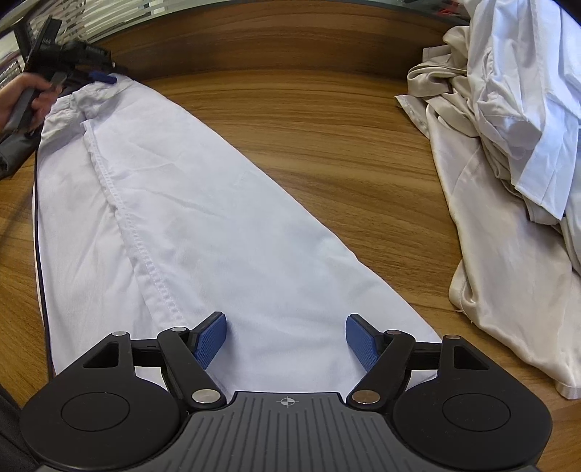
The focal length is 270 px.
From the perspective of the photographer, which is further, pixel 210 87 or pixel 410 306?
pixel 210 87

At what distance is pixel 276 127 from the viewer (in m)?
0.278

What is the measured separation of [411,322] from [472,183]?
0.169 metres

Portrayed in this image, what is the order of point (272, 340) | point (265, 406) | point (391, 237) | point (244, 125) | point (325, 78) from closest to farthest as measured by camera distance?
1. point (265, 406)
2. point (272, 340)
3. point (391, 237)
4. point (244, 125)
5. point (325, 78)

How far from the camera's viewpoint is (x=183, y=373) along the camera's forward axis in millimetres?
62

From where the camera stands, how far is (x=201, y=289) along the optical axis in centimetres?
16.8

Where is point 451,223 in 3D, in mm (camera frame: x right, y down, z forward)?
(136, -25, 202)

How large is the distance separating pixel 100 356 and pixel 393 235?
0.643ft

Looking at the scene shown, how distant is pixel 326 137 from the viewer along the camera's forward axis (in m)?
0.266

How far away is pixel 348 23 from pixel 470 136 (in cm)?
26.4

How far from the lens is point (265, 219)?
0.199m

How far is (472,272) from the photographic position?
16.2 centimetres

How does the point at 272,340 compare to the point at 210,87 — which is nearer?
the point at 272,340

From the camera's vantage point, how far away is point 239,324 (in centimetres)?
15.8

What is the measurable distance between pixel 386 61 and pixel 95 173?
0.453 metres

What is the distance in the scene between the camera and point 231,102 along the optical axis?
0.321m

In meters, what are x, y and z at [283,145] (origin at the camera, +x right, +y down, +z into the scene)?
(-0.008, -0.109, 0.260)

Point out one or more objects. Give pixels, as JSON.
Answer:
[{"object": "thin black cable", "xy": [36, 232]}]
